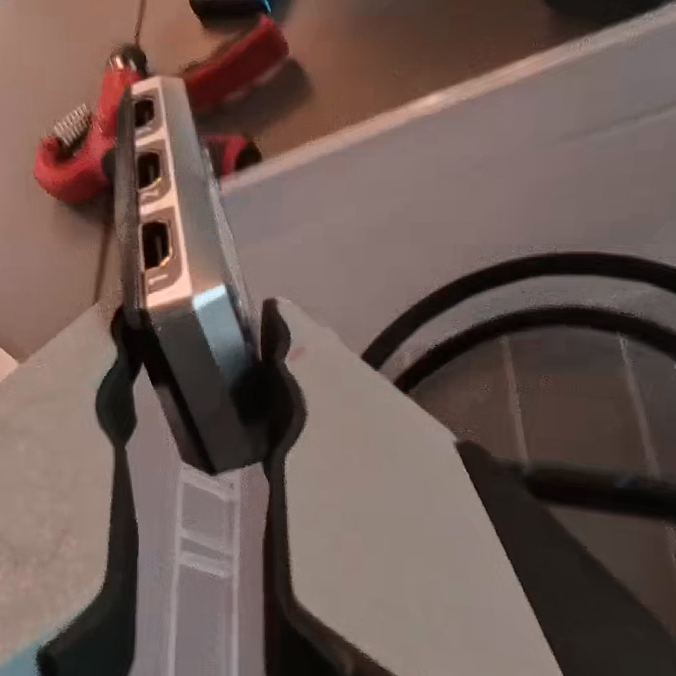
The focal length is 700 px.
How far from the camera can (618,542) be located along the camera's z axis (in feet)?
0.719

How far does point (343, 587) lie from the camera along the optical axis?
0.074 metres

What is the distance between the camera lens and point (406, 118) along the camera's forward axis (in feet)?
0.615

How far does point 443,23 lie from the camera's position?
341 mm
